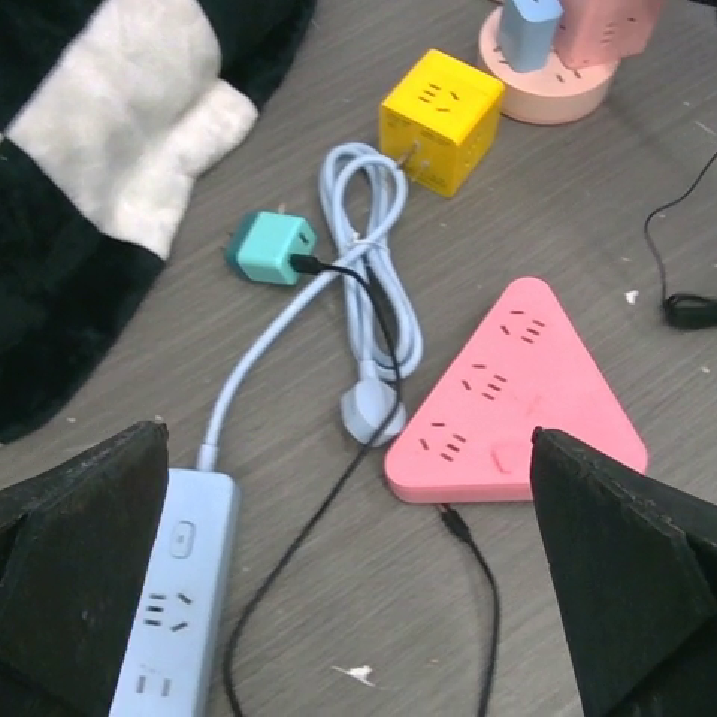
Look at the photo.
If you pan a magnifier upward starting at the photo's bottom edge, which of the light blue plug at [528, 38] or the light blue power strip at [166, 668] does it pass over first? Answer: The light blue power strip
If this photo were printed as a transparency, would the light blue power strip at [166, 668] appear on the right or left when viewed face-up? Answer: Left
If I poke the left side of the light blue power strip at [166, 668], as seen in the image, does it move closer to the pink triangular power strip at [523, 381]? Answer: Yes
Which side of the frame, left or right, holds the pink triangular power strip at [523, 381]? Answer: Right
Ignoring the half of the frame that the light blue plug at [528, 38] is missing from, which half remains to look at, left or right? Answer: Right
